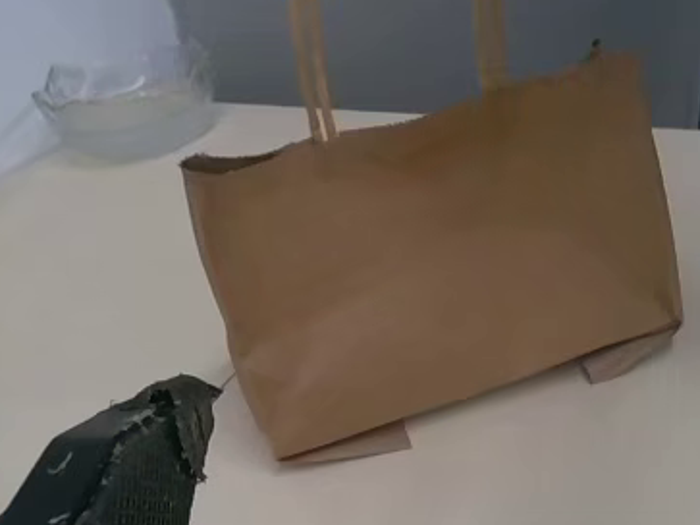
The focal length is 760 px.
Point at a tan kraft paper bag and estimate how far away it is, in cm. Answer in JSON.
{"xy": [407, 269], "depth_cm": 32.0}
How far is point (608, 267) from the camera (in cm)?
34.0
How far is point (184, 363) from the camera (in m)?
0.407
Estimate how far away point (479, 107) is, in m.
0.309
